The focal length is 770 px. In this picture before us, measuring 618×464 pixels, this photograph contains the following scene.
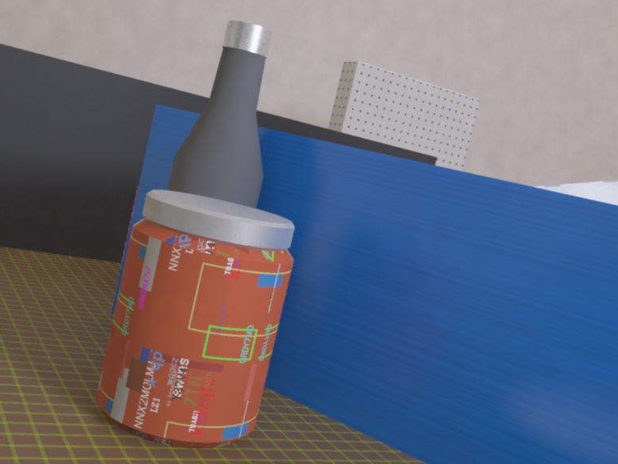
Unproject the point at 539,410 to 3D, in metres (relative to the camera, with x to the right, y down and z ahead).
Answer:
(0.124, 0.096, 0.412)

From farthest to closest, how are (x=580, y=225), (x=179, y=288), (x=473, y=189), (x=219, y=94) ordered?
(x=219, y=94) → (x=473, y=189) → (x=580, y=225) → (x=179, y=288)

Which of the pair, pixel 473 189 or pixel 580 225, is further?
pixel 473 189

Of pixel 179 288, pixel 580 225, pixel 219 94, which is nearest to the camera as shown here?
pixel 179 288

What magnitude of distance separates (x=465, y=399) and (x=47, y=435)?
8.85 inches

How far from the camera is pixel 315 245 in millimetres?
502

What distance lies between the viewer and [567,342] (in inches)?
15.99

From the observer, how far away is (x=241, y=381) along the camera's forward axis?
393mm

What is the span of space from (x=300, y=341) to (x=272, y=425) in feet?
0.227

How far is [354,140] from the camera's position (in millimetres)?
1105

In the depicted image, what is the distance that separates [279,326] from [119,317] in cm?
14.4

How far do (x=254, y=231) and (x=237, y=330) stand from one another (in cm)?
5.0

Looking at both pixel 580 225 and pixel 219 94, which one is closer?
pixel 580 225

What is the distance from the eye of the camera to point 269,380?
0.518 metres

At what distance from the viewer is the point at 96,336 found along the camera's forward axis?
1.780 feet

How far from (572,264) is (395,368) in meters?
0.123

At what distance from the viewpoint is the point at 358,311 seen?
18.92 inches

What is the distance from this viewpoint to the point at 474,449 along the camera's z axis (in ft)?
1.418

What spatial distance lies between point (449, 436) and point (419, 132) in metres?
1.544

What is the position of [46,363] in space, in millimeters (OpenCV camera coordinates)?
(-159, 80, 465)

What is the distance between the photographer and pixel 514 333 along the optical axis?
1.387 feet

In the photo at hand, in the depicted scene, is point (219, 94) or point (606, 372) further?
point (219, 94)

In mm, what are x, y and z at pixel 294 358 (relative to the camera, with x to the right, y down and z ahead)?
(-9, 83, 507)
